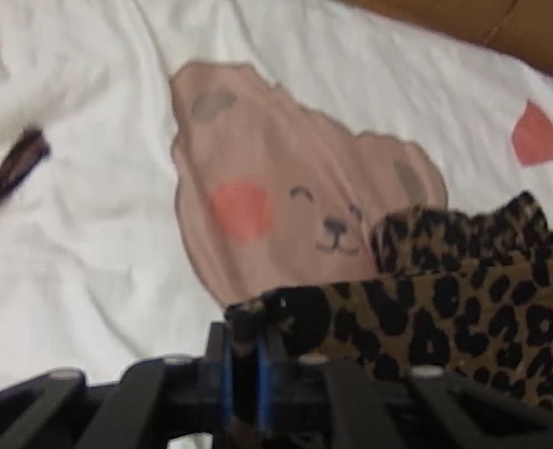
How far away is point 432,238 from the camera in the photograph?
295 mm

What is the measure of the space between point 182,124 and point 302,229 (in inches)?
3.76

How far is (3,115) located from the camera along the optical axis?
0.271 metres

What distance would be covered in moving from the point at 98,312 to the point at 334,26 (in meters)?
0.287

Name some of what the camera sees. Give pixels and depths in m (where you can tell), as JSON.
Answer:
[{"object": "bedsheet", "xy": [74, 68], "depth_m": 0.296}, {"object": "garment", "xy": [547, 329]}, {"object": "bear", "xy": [287, 188], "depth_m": 0.308}]

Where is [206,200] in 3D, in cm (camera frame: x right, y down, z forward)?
(-3.9, -1.3, 28.9)

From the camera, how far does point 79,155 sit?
0.278 metres

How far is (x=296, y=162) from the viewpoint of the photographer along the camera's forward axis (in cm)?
31.7

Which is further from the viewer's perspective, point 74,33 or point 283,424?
point 74,33

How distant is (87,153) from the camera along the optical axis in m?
0.280

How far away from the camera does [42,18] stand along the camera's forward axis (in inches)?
11.94

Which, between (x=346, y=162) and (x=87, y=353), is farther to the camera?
(x=346, y=162)

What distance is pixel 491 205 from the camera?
0.369 m

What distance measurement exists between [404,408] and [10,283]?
8.56 inches

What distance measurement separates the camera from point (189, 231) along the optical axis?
0.278 meters

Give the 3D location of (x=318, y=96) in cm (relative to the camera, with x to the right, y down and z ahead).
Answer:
(3.0, -8.9, 35.5)

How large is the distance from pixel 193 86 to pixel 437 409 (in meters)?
0.279

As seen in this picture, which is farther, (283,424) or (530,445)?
(283,424)
